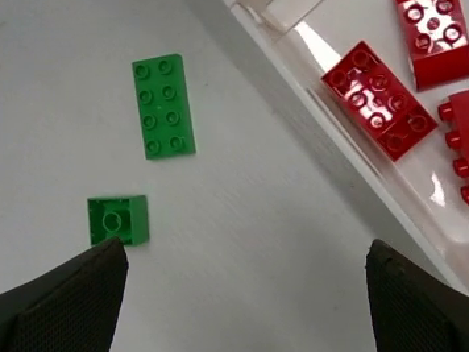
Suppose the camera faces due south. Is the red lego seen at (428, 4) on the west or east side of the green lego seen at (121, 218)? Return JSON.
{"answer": "west"}
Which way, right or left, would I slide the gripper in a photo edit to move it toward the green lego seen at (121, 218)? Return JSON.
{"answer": "left"}
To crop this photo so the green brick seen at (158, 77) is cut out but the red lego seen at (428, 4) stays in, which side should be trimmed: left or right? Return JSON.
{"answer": "left"}
